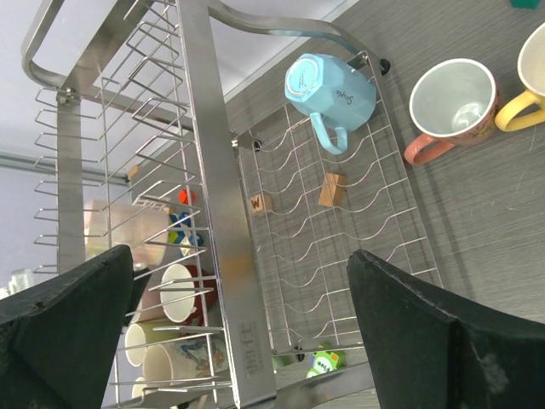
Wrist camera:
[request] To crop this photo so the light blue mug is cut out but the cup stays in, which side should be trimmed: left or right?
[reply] left
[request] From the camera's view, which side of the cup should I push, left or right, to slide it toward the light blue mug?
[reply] right
